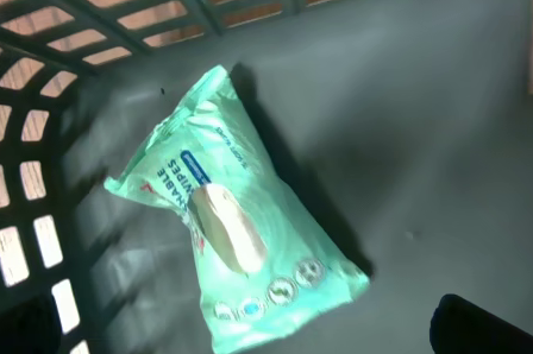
Measured at the fingertips, my distance to the pale teal pack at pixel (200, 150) is 3.5 in.
